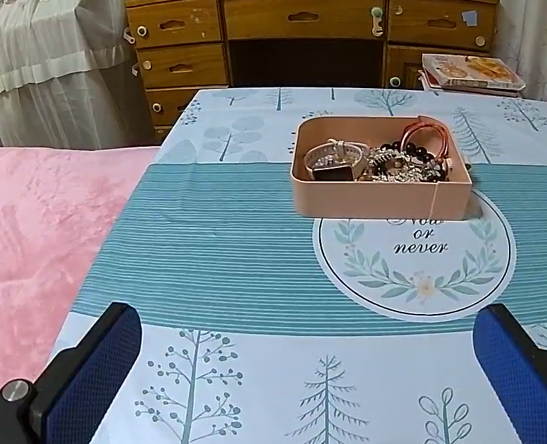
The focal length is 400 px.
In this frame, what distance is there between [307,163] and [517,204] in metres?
0.246

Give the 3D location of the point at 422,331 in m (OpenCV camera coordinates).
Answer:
(0.118, 0.090, 0.295)

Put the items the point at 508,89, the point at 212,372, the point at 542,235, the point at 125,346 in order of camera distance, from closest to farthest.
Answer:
the point at 125,346 < the point at 212,372 < the point at 542,235 < the point at 508,89

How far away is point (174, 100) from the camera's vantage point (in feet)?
4.406

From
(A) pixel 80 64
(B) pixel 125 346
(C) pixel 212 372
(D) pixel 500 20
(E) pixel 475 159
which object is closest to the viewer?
(B) pixel 125 346

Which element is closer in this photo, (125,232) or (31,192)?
(125,232)

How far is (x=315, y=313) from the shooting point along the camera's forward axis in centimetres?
32.3

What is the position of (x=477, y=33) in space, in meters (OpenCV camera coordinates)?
(0.611, -0.563, 0.979)

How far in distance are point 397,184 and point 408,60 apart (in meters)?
0.917

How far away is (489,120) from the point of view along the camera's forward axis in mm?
513

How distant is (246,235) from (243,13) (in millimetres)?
949

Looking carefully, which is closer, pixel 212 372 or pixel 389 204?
pixel 212 372

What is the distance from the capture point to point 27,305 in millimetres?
506

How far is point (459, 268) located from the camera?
33.5cm

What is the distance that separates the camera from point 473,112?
0.530 m

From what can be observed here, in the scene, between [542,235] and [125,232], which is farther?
[125,232]

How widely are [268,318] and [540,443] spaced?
0.884 ft

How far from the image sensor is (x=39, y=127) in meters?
1.384

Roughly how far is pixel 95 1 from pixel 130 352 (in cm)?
139.6

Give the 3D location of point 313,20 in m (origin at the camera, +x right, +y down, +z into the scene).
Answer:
(0.111, -0.597, 1.066)

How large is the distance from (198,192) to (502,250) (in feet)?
1.103

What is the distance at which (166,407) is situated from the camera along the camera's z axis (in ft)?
0.890

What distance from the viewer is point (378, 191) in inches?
14.46
